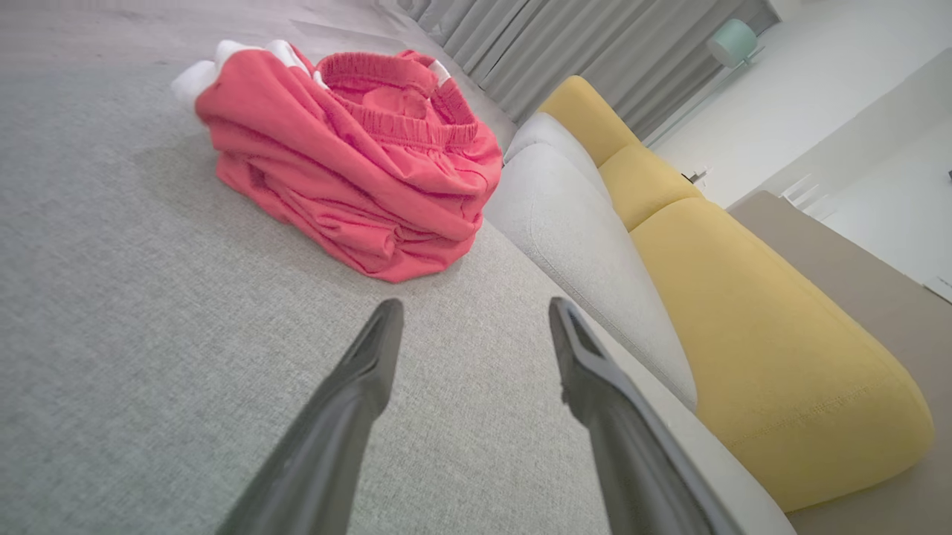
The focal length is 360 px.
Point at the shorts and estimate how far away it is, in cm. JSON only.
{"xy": [357, 157], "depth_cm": 19.8}
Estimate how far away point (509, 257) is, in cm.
41.0
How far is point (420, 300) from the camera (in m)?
0.252
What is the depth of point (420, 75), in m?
0.235
